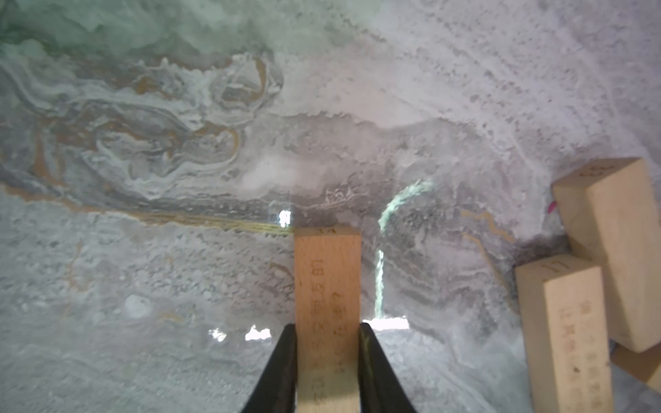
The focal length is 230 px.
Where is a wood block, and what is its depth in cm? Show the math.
Position in the image: (327, 248)
Edge pixels: (295, 319), (359, 319)
Span in pixels = 359 - 295 = 64 px
True span: about 2.3 cm
Depth = focal length * true span / span in pixels = 230 * 2.3 / 64 = 8.3 cm
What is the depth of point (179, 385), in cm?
10.2
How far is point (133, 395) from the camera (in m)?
0.102
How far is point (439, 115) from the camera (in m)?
0.096
